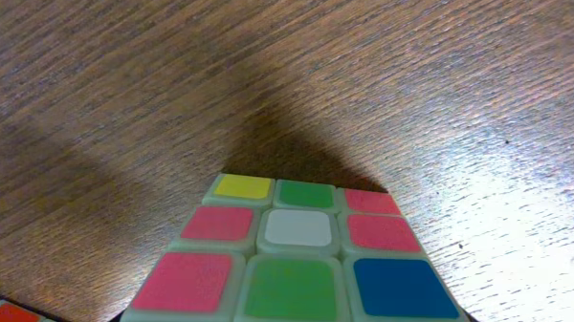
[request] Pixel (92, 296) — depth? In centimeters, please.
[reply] around 12.2 cm
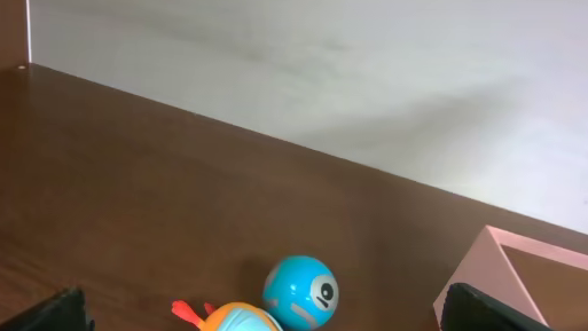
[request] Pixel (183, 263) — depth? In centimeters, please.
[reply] around 32.9 cm
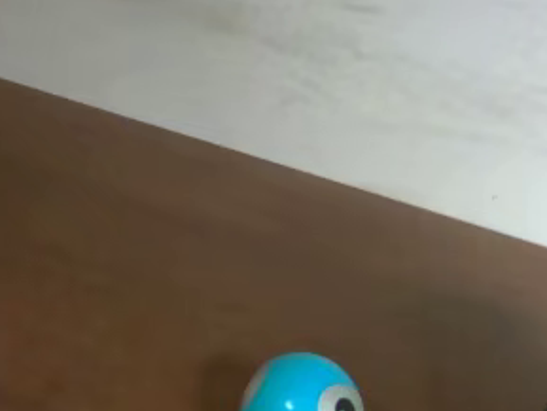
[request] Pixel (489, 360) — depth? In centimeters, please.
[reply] around 42.5 cm
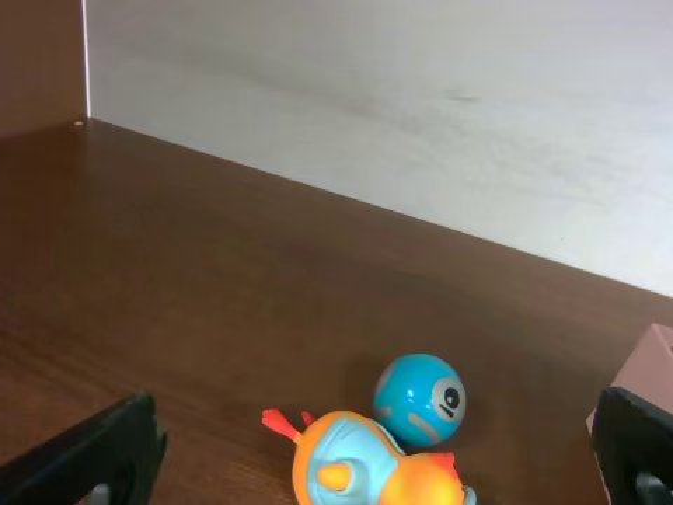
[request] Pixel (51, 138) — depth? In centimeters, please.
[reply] around 62.5 cm
